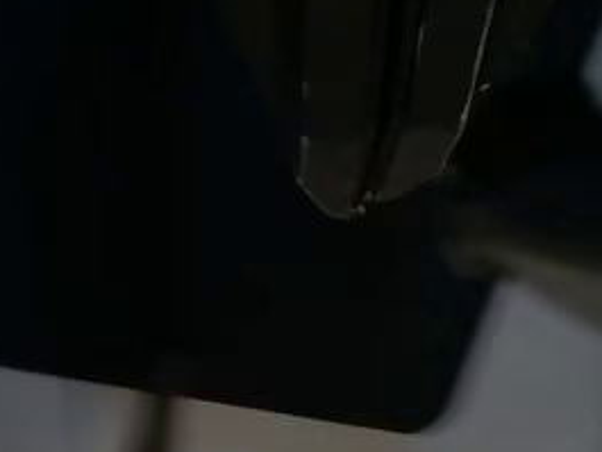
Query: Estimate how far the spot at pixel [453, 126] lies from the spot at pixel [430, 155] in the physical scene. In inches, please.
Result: 0.2 in
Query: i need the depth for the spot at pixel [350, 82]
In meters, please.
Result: 0.085 m
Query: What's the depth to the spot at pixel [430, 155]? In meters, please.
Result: 0.094 m
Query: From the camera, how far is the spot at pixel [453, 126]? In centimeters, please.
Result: 9.0 cm
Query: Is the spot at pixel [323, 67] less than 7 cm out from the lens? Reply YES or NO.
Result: NO
